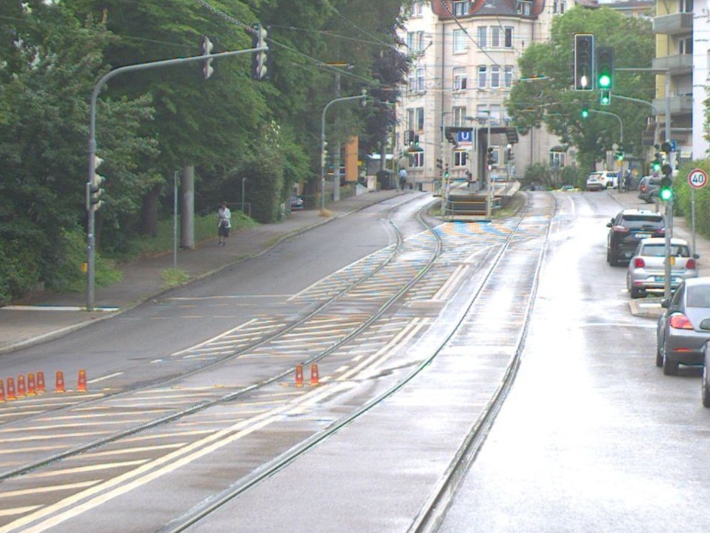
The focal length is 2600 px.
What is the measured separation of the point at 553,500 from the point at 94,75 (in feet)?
157

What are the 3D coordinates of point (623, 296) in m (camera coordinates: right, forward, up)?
(6.37, 61.44, -0.69)

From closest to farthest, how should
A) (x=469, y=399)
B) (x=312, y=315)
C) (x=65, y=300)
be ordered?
(x=469, y=399), (x=312, y=315), (x=65, y=300)

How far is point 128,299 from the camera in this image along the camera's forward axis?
61328mm

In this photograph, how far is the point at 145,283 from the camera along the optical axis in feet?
220

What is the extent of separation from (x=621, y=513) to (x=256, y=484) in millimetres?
3256

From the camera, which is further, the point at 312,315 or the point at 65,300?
the point at 65,300

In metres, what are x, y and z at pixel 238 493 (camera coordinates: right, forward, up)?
(-0.79, 17.60, -1.52)

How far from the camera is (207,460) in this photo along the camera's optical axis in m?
20.5

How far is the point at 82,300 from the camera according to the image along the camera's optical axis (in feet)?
202

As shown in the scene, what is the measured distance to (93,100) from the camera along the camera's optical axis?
65841 mm

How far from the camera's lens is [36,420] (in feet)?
87.6

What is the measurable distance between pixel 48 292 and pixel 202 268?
987 cm

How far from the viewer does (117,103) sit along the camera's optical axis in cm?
6511

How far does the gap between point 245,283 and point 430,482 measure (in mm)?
49581

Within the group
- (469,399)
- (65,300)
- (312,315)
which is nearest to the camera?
(469,399)

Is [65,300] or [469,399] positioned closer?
[469,399]

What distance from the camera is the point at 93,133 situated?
65025 mm

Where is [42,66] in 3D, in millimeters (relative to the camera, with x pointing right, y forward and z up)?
(-6976, 58597, 4438)

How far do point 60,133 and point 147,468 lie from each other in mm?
45284

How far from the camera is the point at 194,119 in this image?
7792 cm

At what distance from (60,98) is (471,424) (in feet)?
115
